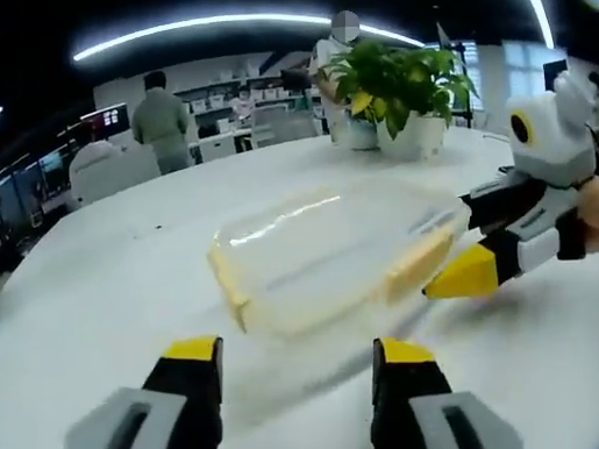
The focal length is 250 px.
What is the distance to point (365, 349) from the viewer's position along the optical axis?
14.3cm

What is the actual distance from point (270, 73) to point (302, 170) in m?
5.686

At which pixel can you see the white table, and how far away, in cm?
(105,286), 23.3 cm

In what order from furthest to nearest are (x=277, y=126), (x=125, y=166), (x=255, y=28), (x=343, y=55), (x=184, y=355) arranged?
(x=255, y=28)
(x=277, y=126)
(x=125, y=166)
(x=343, y=55)
(x=184, y=355)

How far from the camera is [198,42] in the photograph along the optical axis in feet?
11.975

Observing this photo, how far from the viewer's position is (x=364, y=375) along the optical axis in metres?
0.126

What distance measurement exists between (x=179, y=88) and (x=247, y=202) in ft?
17.293

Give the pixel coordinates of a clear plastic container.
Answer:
(320, 254)

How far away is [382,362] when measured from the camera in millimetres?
85

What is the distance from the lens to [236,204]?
1.395 feet

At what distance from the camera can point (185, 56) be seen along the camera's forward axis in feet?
13.169

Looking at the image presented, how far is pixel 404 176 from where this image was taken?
0.454 metres

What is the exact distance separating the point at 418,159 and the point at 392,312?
0.501 m

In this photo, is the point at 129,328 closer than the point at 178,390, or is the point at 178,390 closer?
the point at 178,390

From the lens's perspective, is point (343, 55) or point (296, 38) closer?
point (343, 55)

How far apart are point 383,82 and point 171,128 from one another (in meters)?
2.181

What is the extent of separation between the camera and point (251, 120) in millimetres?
2553

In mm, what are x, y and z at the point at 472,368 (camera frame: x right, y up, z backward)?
(111, -92, -107)

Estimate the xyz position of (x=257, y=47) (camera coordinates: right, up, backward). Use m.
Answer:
(-0.957, 4.065, -4.501)
